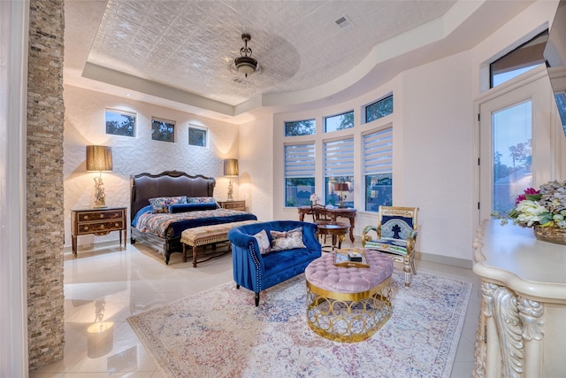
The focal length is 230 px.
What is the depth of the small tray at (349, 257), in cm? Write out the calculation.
Edges: (334, 257), (366, 258)
Physical span ≈ 35.7 cm
Span in pixels = sqrt((366 - 334)^2 + (258 - 257)^2) = 32 px
Depth = focal length * physical span / span in pixels = 230 * 35.7 / 32 = 256.6 cm
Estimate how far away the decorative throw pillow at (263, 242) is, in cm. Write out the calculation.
Edges: (259, 231), (268, 253)
Physical span ≈ 30.4 cm
Span in pixels = sqrt((268 - 259)^2 + (253 - 231)^2) = 24 px
Depth = focal length * physical span / span in pixels = 230 * 30.4 / 24 = 291.3 cm
